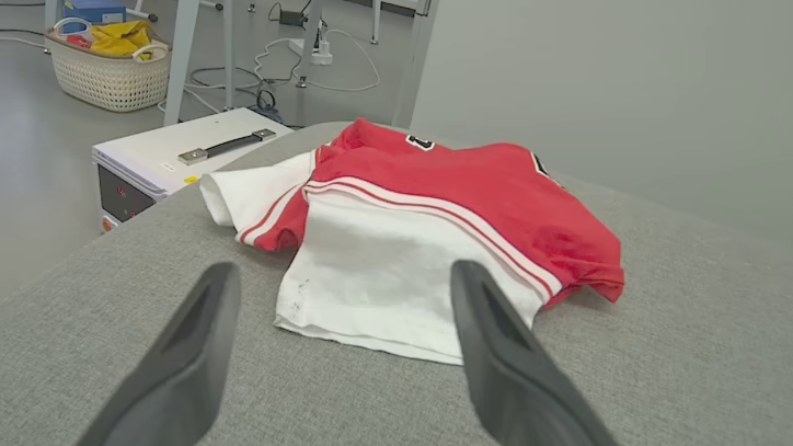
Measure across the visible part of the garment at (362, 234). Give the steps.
Actual size ≈ 25.3 cm
Opposite edges: (210, 209), (624, 277)
Apparent size = √((624 − 210)² + (277 − 209)²) = 420 px
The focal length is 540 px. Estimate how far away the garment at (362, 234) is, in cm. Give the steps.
Distance = focal length × actual size ÷ apparent size = 540 × 25.3 ÷ 420 = 32.5 cm
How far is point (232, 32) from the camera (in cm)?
140.1
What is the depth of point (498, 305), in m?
0.090
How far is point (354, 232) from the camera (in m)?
0.281
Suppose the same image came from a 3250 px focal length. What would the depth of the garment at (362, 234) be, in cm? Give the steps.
Distance = focal length × actual size ÷ apparent size = 3250 × 25.3 ÷ 420 = 195.8 cm
